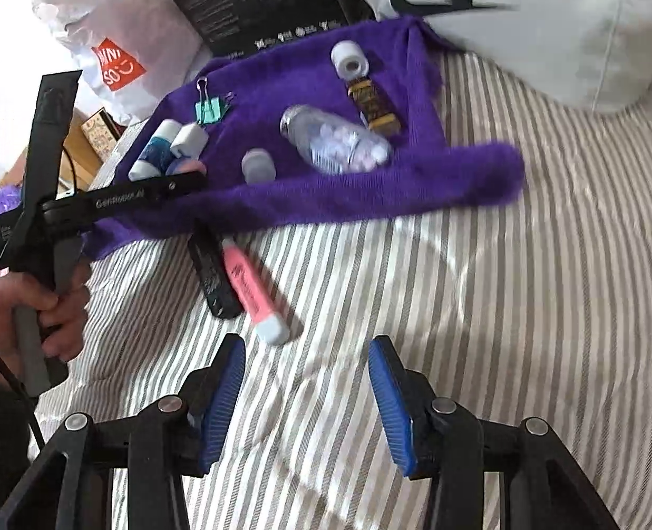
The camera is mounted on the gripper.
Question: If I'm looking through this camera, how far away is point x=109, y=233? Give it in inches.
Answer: 11.2 in

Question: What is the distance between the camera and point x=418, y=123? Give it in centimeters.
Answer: 16.7 cm

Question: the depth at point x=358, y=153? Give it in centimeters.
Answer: 17.7 cm

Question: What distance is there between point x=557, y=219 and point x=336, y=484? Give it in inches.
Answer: 7.0 in

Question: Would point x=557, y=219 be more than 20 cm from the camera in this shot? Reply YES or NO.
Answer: NO

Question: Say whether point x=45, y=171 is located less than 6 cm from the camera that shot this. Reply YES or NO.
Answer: NO

